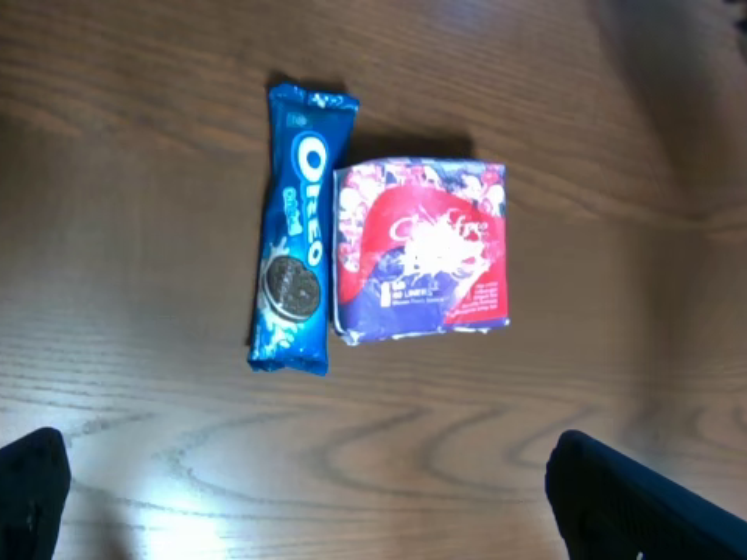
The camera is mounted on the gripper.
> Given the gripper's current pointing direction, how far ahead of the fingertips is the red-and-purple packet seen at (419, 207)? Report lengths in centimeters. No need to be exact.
25
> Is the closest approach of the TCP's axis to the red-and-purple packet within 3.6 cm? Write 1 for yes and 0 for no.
0
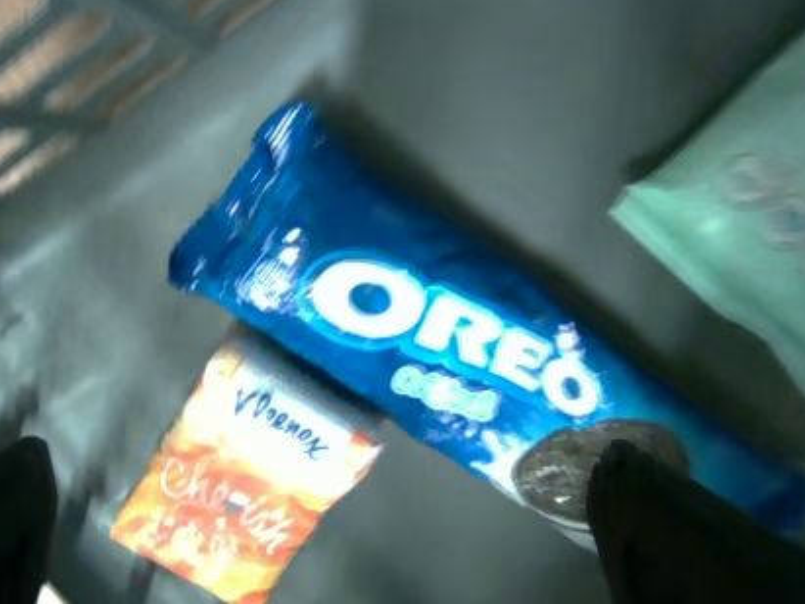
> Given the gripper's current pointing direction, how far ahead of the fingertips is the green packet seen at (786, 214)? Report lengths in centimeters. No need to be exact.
8
